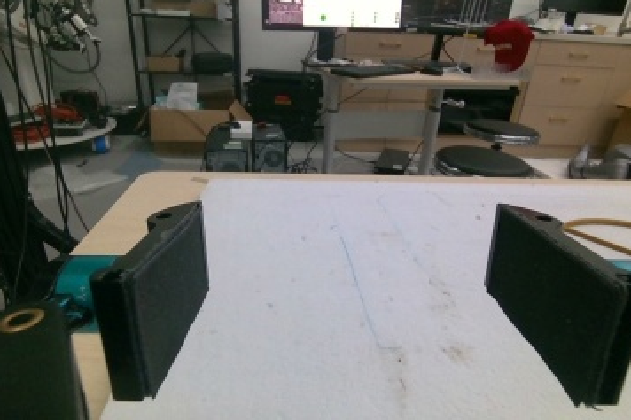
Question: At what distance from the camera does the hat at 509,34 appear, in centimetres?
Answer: 155.2 centimetres

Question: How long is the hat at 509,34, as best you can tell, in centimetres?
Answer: 19.9 centimetres

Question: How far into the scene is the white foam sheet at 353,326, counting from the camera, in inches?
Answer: 9.1 inches

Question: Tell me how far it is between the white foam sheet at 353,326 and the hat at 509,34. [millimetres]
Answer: 1718 millimetres

